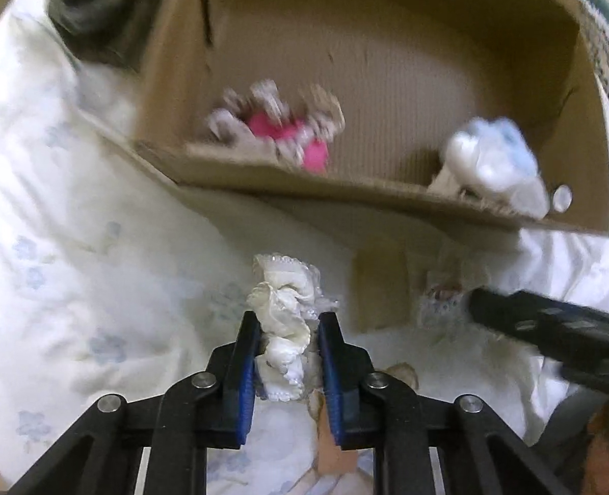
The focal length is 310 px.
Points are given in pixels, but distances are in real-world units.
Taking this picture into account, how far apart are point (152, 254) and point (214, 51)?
0.443 feet

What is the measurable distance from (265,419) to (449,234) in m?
0.17

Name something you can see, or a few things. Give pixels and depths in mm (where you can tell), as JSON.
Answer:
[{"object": "cream lace-trimmed cloth", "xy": [285, 324]}, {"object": "cardboard box", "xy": [395, 192], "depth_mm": 101}]

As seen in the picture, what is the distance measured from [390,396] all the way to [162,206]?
5.62 inches

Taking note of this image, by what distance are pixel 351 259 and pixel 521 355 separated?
0.17 meters

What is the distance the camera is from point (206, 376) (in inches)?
3.10

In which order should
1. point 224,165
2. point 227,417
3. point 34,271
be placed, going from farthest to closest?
point 34,271
point 224,165
point 227,417

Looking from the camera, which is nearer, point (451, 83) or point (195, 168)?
point (195, 168)

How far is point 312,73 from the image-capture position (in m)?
0.19

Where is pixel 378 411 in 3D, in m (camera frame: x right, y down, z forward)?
(0.020, 0.043, 0.073)

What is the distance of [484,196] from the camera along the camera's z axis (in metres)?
0.13

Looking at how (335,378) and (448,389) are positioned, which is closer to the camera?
(335,378)

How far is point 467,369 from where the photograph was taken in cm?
19.0

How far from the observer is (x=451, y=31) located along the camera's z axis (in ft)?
0.70

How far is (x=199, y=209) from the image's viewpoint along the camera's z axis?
16.2cm

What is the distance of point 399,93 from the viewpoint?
0.661 feet

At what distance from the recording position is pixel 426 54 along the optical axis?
0.21 meters

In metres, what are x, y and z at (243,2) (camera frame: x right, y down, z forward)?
(-0.042, -0.176, 0.172)
